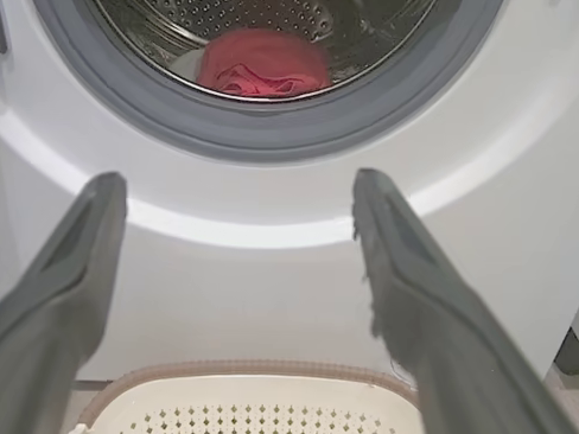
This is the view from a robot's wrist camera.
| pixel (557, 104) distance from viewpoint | 42.9 centimetres. |
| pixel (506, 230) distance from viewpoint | 50.5 centimetres. |
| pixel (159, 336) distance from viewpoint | 59.6 centimetres. |
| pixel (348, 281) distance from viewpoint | 54.6 centimetres. |
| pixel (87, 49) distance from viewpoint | 40.4 centimetres. |
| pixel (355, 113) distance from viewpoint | 45.1 centimetres. |
